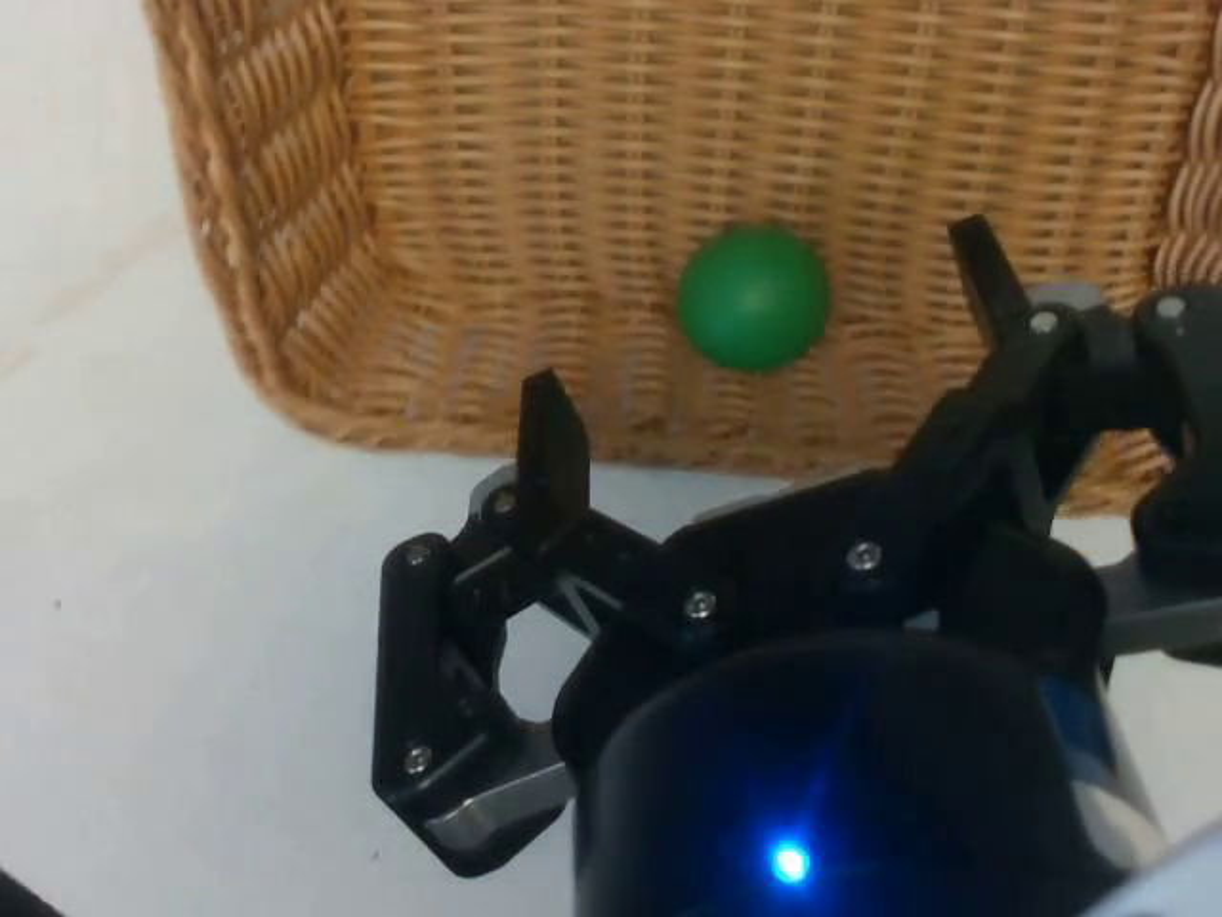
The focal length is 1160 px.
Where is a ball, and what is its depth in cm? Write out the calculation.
Position in the image: (753, 287)
Endpoints: (678, 297), (829, 297)
Size in pixels = 829 - 678 = 151 px
Real size ≈ 4.2 cm
Distance = focal length × real size / size in pixels = 1160 × 4.2 / 151 = 32.3 cm
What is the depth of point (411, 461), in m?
0.418
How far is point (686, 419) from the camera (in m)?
0.338
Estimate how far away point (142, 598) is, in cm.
47.1
